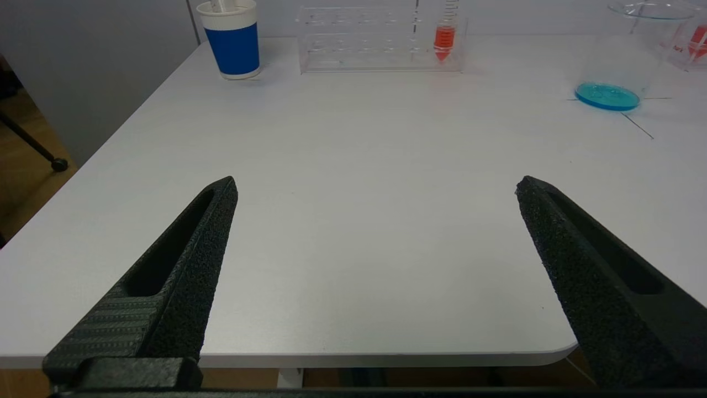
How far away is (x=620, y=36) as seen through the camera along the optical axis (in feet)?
1.297

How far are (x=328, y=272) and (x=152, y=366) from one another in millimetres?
201

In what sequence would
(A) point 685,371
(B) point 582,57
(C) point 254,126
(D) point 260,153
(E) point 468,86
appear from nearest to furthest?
(A) point 685,371, (D) point 260,153, (C) point 254,126, (E) point 468,86, (B) point 582,57

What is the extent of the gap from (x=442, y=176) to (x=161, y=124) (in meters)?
0.332

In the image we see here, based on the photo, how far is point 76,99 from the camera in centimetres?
80.5

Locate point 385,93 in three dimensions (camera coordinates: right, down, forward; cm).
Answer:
(4.8, -13.7, 47.6)

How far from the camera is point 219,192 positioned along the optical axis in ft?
0.359

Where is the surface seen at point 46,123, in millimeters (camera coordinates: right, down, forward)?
(-1769, -424, 2054)

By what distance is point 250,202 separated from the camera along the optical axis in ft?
1.037

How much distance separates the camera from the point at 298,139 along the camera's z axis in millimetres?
394

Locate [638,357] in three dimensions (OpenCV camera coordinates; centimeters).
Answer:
(5.6, 3.1, 6.8)

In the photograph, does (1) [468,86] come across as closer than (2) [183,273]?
No

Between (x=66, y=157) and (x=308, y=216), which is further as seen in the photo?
(x=66, y=157)

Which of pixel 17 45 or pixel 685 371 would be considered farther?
pixel 17 45

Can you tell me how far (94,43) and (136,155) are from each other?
51.8 centimetres

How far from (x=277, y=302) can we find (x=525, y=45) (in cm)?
61.7

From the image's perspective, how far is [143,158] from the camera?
37.0cm

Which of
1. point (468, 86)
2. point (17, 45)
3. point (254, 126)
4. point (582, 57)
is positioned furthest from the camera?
point (17, 45)

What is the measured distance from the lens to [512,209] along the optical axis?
0.304 meters

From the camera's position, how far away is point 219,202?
10.6 centimetres

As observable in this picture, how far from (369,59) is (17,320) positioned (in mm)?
489

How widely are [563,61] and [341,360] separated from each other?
581mm

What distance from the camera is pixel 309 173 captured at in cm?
34.6
